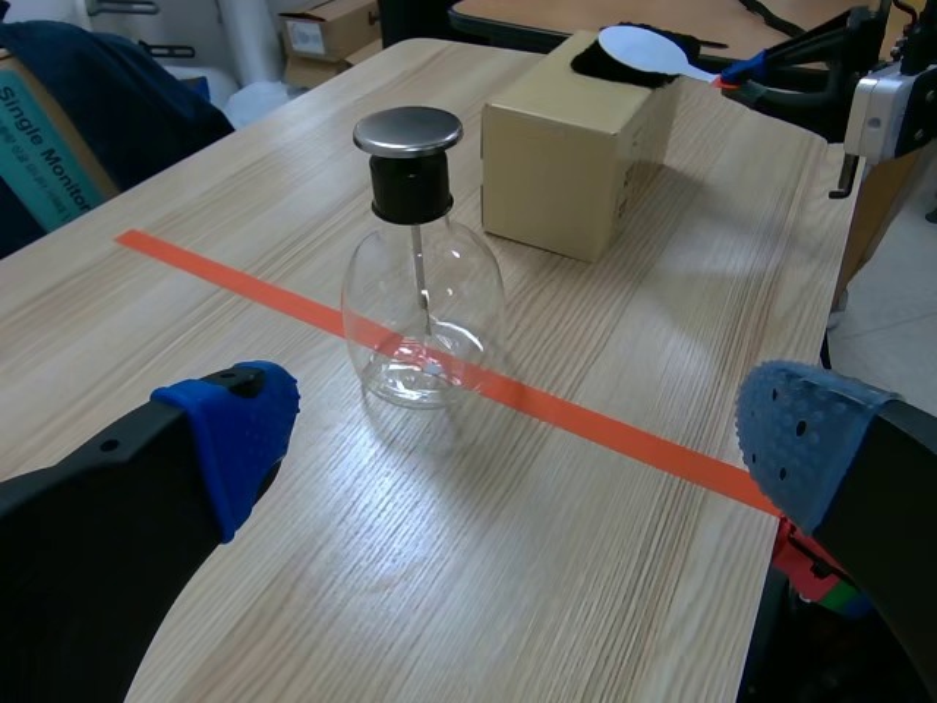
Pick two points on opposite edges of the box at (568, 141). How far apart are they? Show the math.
Real size ≈ 12.8 cm
Endpoints: (512, 238), (604, 80)
Apparent size = √((604 - 512)² + (238 - 80)²) = 183 px
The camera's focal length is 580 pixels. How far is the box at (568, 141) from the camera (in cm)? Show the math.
Depth = focal length × real size / apparent size = 580 × 12.8 / 183 = 40.6 cm
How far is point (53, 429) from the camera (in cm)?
34.5
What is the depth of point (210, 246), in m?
0.469
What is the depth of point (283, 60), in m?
2.374
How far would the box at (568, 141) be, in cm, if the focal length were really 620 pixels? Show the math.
Depth = focal length × real size / apparent size = 620 × 12.8 / 183 = 43.4 cm
